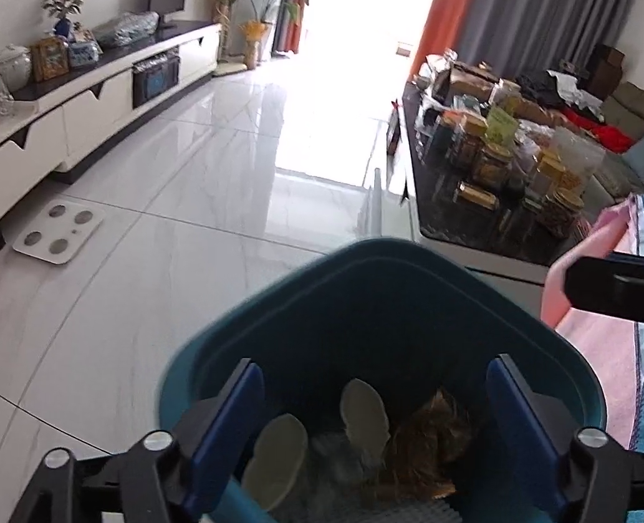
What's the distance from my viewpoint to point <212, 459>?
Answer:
Roughly 76mm
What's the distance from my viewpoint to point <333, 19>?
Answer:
Roughly 3300mm
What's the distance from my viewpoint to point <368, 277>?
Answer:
Roughly 222mm
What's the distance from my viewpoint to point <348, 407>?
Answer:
Roughly 273mm
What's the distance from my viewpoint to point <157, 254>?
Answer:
Roughly 1167mm
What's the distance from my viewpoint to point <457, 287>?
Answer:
Roughly 229mm
